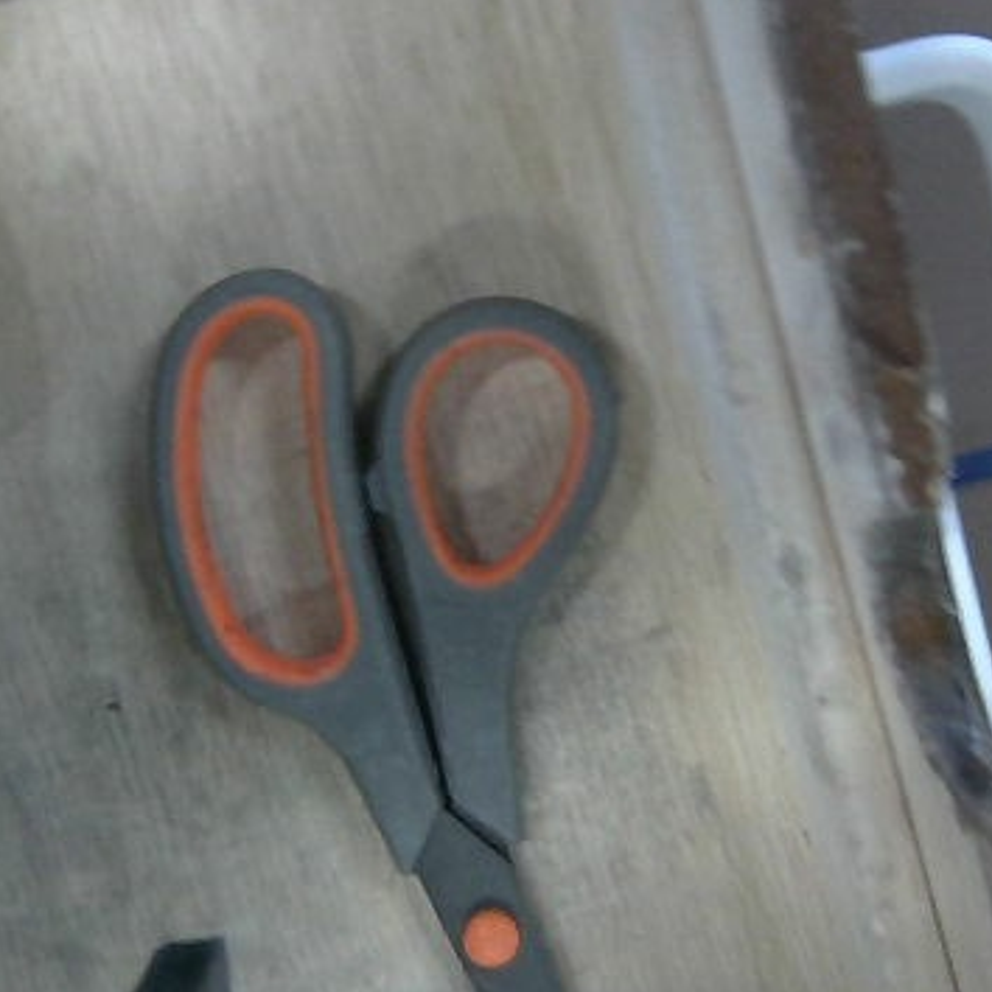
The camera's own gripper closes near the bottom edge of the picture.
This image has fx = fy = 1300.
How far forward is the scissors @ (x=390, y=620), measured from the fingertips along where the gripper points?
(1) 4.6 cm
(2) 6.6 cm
(2)
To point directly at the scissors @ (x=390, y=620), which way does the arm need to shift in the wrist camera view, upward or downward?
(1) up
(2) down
(1)
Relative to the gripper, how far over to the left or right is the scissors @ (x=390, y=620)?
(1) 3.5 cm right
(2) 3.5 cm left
(2)
